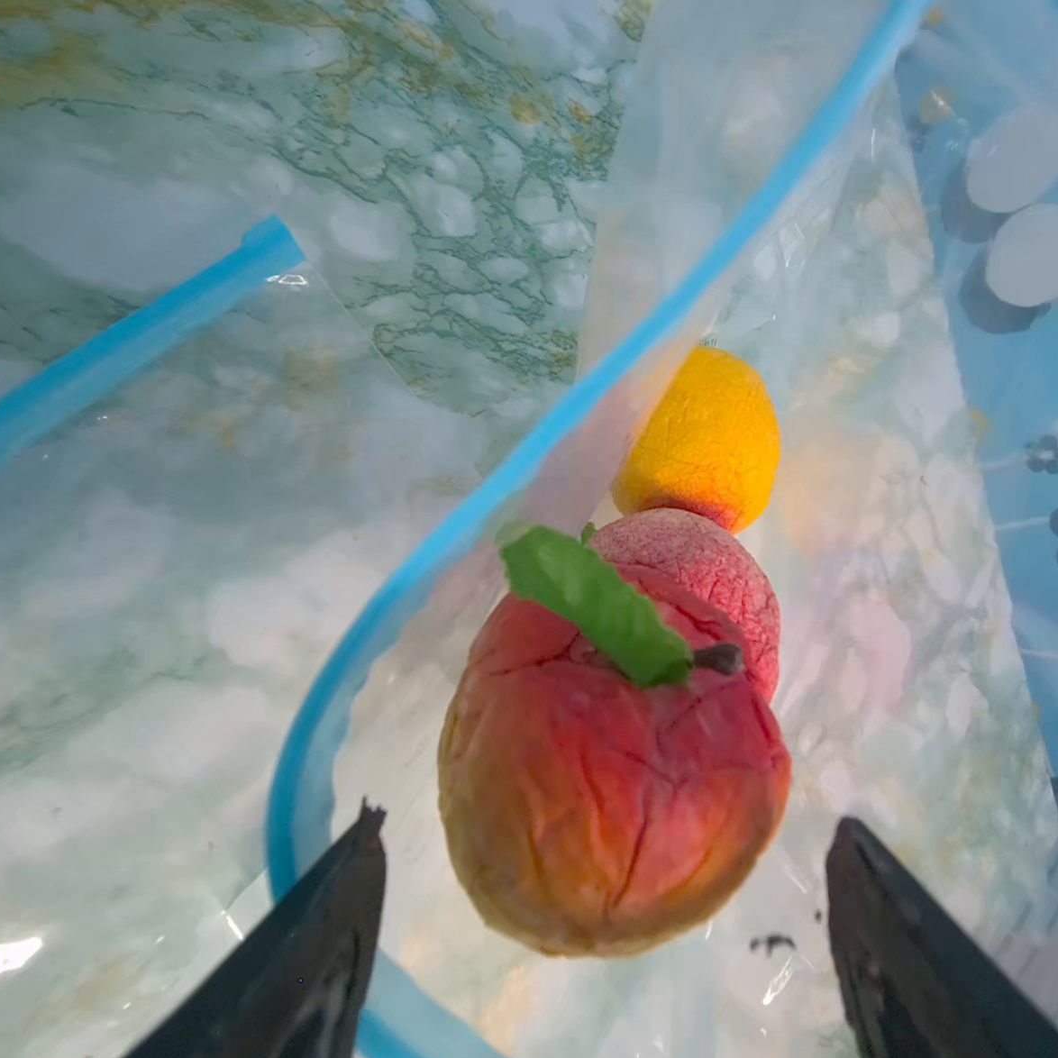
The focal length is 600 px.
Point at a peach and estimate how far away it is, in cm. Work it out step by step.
Pixel: (613, 790)
Edges: (440, 744), (761, 851)
Apparent size = sqrt((761 - 440)**2 + (851 - 744)**2) = 338 px
True size ~ 6.1 cm
Distance from the camera = focal length * true size / apparent size = 600 * 6.1 / 338 = 10.8 cm
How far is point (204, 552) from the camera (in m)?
0.194
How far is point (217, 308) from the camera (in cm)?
20.5
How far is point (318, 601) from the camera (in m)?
0.211
